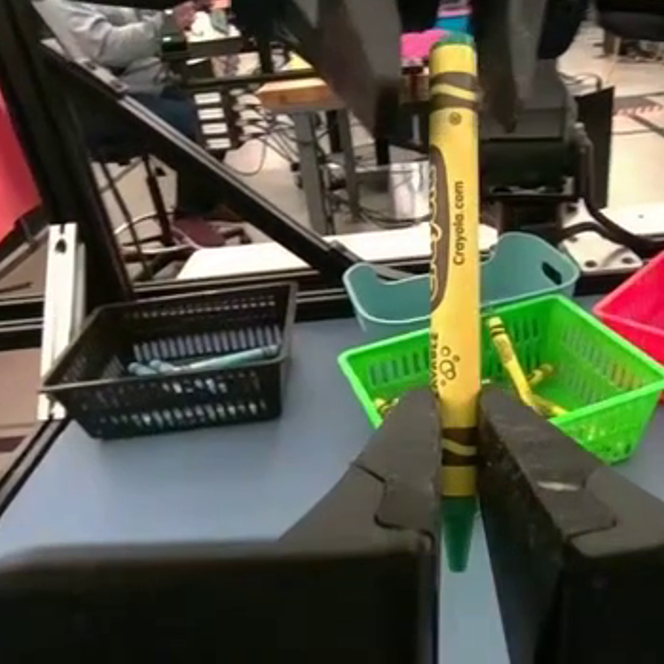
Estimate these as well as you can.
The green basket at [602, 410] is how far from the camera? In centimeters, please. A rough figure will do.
The camera is 30cm from the green basket at [602, 410].
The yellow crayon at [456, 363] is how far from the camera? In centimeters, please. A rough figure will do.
The camera is 10cm from the yellow crayon at [456, 363].
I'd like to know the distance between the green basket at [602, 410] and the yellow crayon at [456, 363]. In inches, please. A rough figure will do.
Around 9in, point to point.
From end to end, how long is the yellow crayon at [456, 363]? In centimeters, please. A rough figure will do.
About 8cm.
